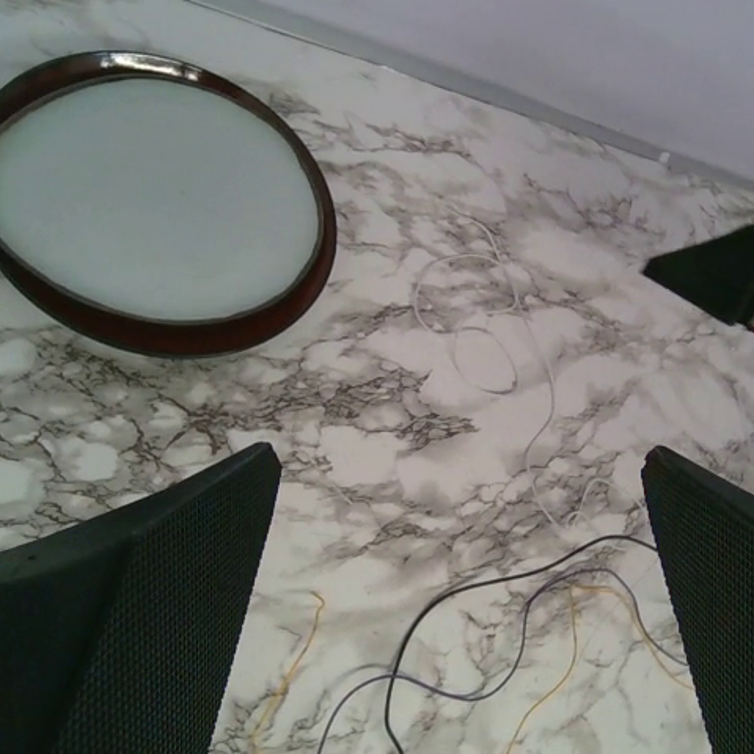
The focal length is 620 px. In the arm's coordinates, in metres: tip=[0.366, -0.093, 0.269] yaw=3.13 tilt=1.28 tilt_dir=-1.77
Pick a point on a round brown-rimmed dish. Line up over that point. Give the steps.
Round brown-rimmed dish: at (68, 74)
Spot straight below the gripper: (217, 540)
Gap right in the image ~ -0.126 m
Gap up in the image ~ 0.254 m
Image right, in the arm's axes = (cos(yaw), sin(yaw)) = (cos(3.13), sin(3.13)) = (-1.000, 0.012)
Image up, in the arm's axes = (-sin(yaw), cos(yaw)) = (-0.012, -1.000)
Move = gap right * image right + gap up * image up = -0.126 * (-1.000, 0.012) + 0.254 * (-0.012, -1.000) = (0.123, -0.256) m
Goal = tip + move = (0.366, -0.093) + (0.123, -0.256) = (0.489, -0.349) m
Distance to move = sqrt(0.123**2 + (-0.256)**2) = 0.284 m
Lined up before the move (within 0.02 m)? 0.284 >= 0.02, so no
